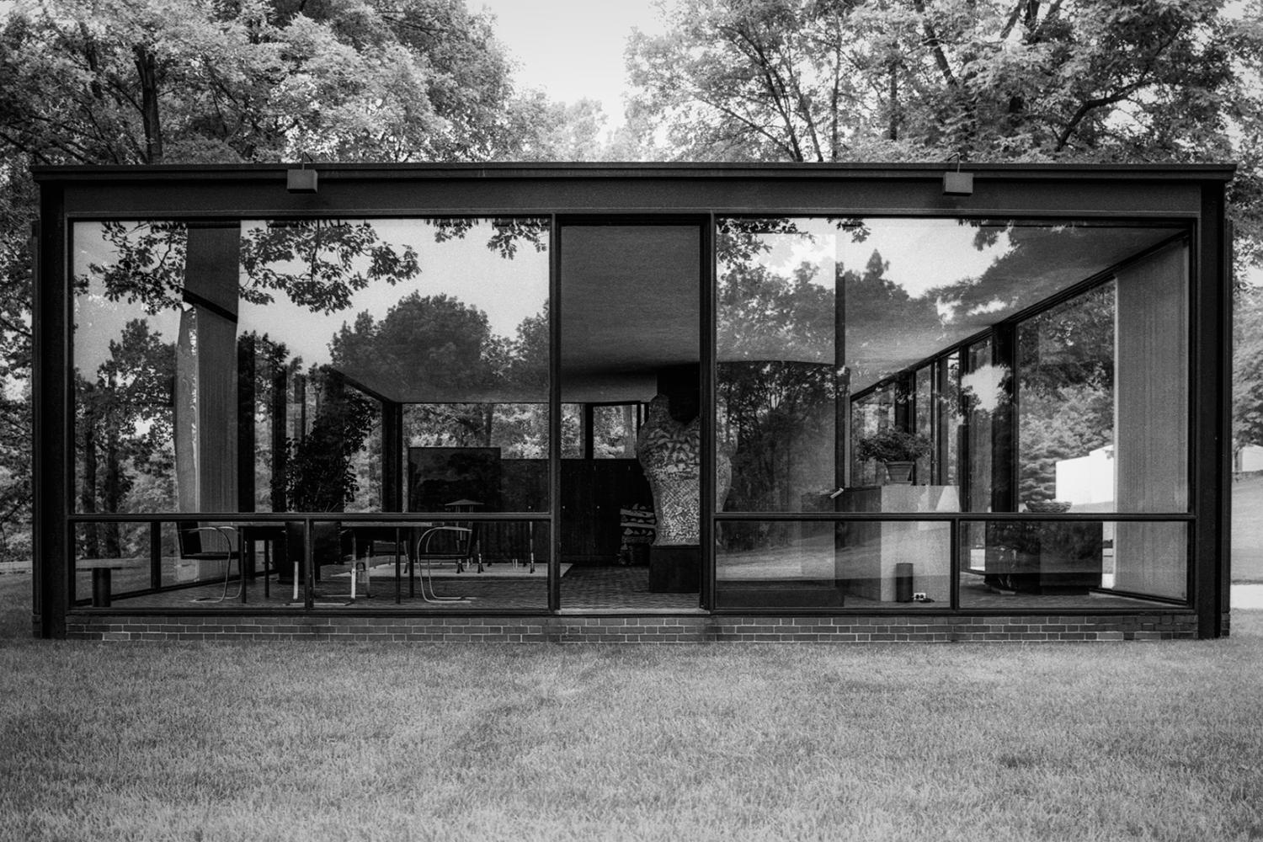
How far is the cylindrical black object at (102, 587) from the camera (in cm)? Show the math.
Edge pixels: (101, 566), (101, 607)
Actual span ≈ 26.4 cm
Span in the image = 607 - 566 = 41 px
Focal length ≈ 1070 px
Distance from the camera = focal length * actual span / span in the image = 1070 * 26.4 / 41 = 689.0 cm
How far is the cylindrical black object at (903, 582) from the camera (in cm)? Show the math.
Edge pixels: (904, 562), (904, 602)
Actual span ≈ 26.3 cm
Span in the image = 602 - 562 = 40 px
Distance from the camera = focal length * actual span / span in the image = 1070 * 26.3 / 40 = 703.5 cm
